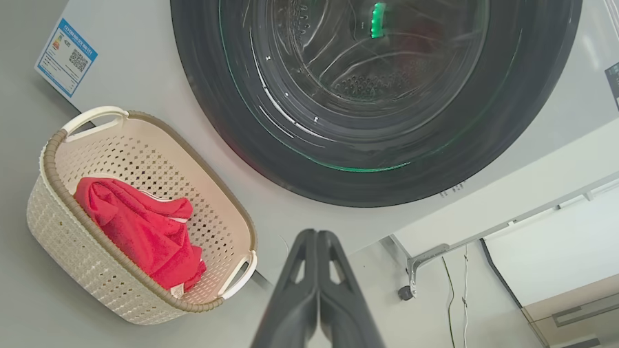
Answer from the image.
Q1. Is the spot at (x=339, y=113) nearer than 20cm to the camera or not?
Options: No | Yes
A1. No

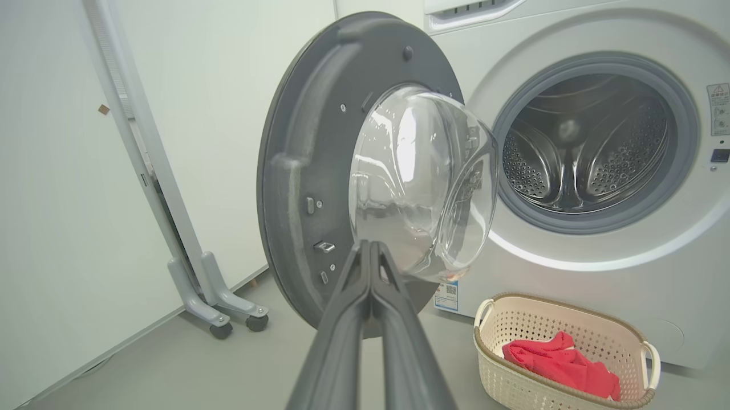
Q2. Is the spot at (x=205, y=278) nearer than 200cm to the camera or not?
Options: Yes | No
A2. Yes

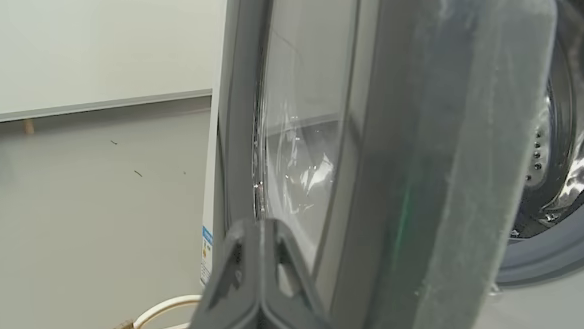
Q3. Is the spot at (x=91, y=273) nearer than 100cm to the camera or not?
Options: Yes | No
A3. Yes

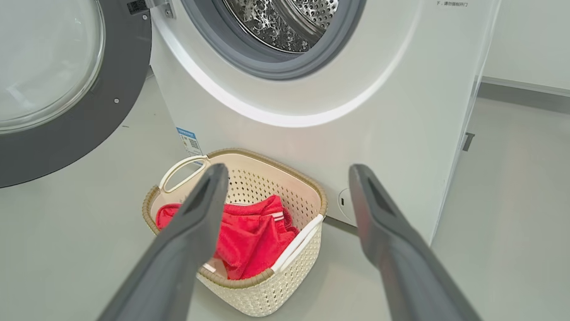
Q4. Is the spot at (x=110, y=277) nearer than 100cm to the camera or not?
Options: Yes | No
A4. Yes

